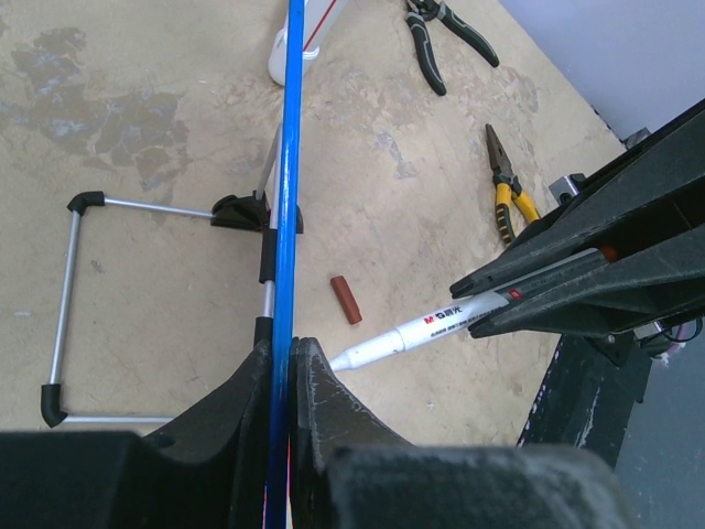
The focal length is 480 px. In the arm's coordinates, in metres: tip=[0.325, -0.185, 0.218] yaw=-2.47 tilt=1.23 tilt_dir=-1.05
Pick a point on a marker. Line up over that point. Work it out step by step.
Marker: pixel (445, 322)
Spot straight below the gripper: (187, 401)
Error right in the image ~ 0.059 m
Error up in the image ~ 0.013 m
Image right, in the arm's axes = (cos(yaw), sin(yaw)) = (cos(-2.47), sin(-2.47)) = (-0.783, -0.622)
Image up, in the arm's axes = (-sin(yaw), cos(yaw)) = (0.622, -0.783)
Move = error right * image right + error up * image up = 0.059 * (-0.783, -0.622) + 0.013 * (0.622, -0.783) = (-0.038, -0.047) m
Goal = tip + move = (0.325, -0.185) + (-0.038, -0.047) = (0.287, -0.232) m
Length of the move = sqrt((-0.038)**2 + (-0.047)**2) = 0.060 m
Lined up already (within 0.02 m)? 0.060 >= 0.02, so no
